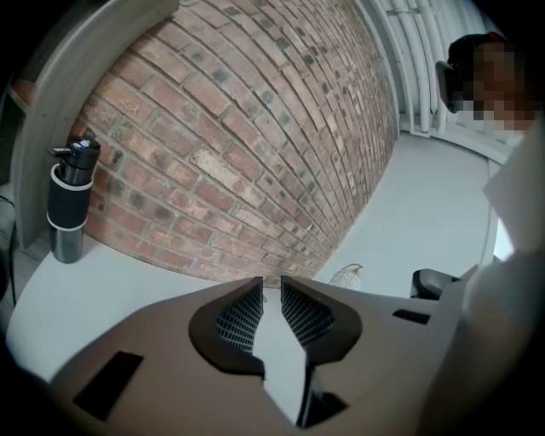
Camera-wise, the point at (327, 212) or the point at (227, 174), which is closer? Answer in a sentence.
Answer:
Between the point at (227, 174) and the point at (327, 212), the nearer to the camera turns out to be the point at (227, 174).
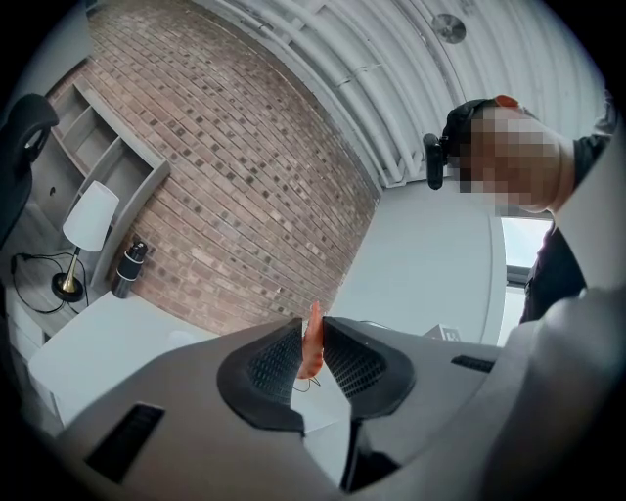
Camera-wise, the point at (355, 351) or the shrimp @ (311, 345), which is closer? Answer in a sentence.
Answer:
Between the shrimp @ (311, 345) and the point at (355, 351), the nearer to the camera turns out to be the point at (355, 351).
